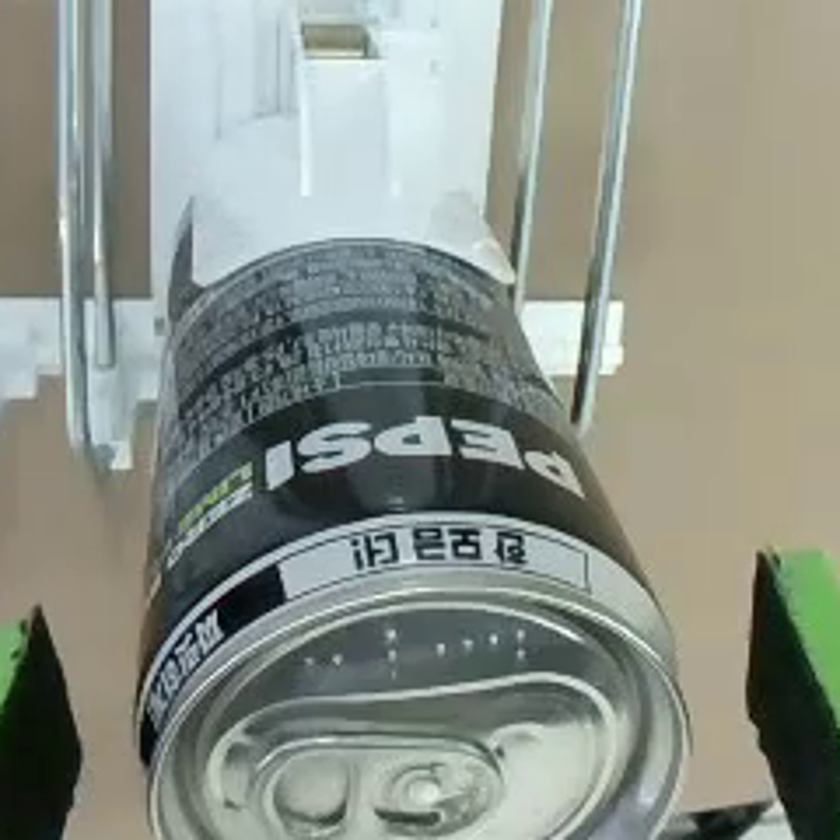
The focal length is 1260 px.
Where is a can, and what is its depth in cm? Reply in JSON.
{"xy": [411, 719], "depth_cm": 11.8}
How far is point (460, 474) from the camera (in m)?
0.127
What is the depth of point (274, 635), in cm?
11.3
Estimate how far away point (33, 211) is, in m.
0.242
